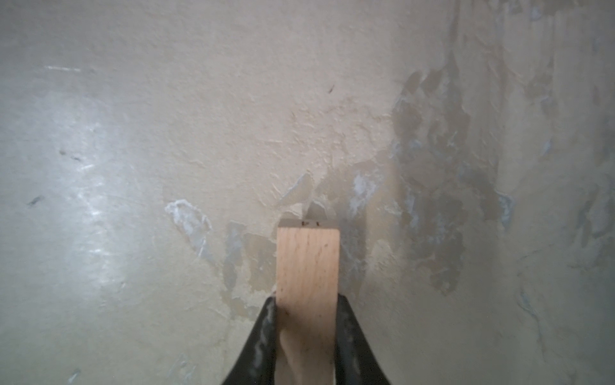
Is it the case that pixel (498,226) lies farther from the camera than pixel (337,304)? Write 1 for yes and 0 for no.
1
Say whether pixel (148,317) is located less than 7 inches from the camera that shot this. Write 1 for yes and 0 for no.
1
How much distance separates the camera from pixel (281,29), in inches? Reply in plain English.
The depth is 4.1 inches.
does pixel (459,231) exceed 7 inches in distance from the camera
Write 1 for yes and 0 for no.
0
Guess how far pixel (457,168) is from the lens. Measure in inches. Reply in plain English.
I'd estimate 5.2 inches.
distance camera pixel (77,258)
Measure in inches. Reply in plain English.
Depth: 3.8 inches.
